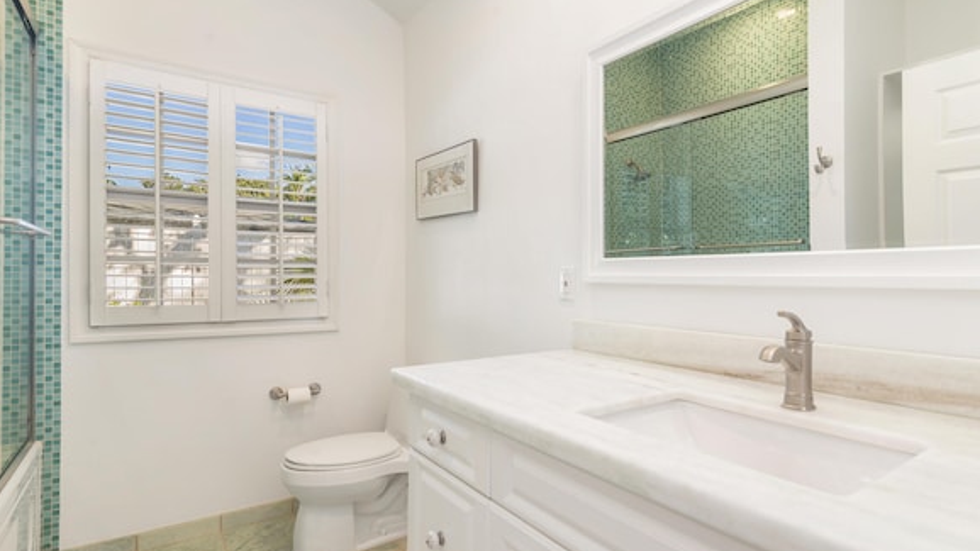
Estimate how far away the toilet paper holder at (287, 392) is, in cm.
237.6
